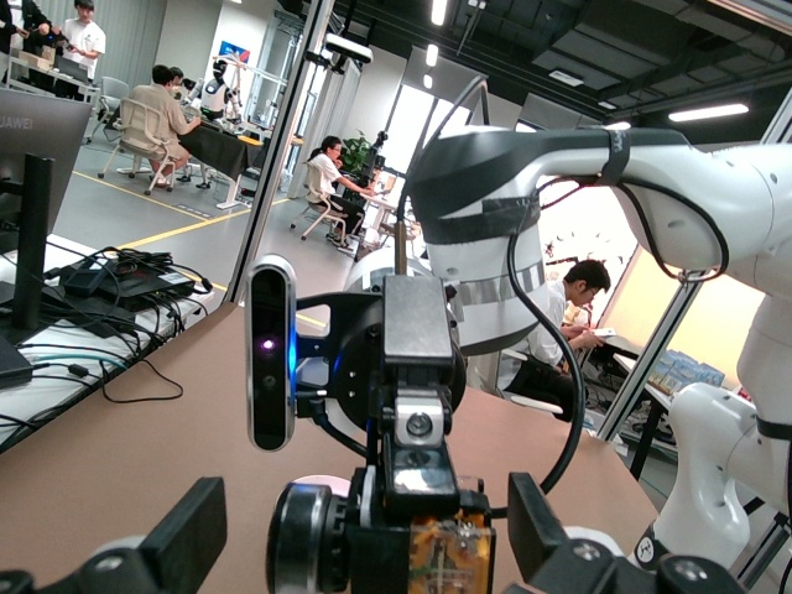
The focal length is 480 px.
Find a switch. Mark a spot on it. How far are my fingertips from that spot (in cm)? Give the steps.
Where the fingertips would meet: pixel (369, 483), depth ~ 16.4 cm
Switch: pixel (448, 552), depth ~ 17.0 cm
Forward = object depth - fingertip depth = 17.0 - 16.4 = 0.6 cm
Right of the fingertips ~ 2.8 cm
Down from the fingertips ~ 2.7 cm
Distance = sqrt(forward**2 + right**2 + down**2) = sqrt(0.6**2 + 2.8**2 + 2.7**2) = 3.9 cm
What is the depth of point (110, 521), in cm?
61.2
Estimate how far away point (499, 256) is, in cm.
44.2
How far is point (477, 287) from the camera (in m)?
0.45
